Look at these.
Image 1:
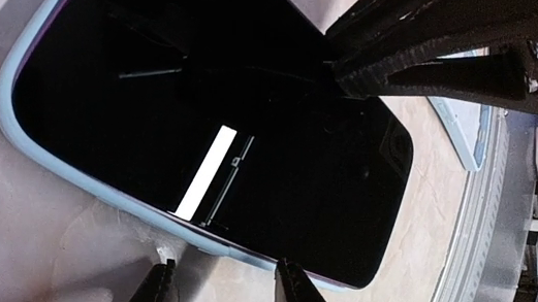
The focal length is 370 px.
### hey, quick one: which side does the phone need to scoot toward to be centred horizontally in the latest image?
Right

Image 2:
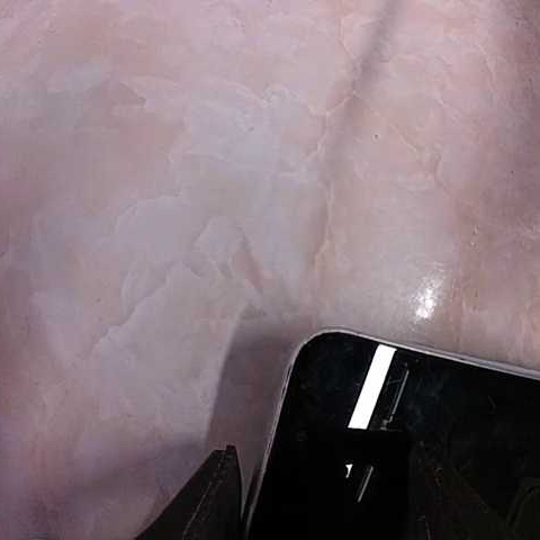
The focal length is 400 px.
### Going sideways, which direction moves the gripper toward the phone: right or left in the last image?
Right

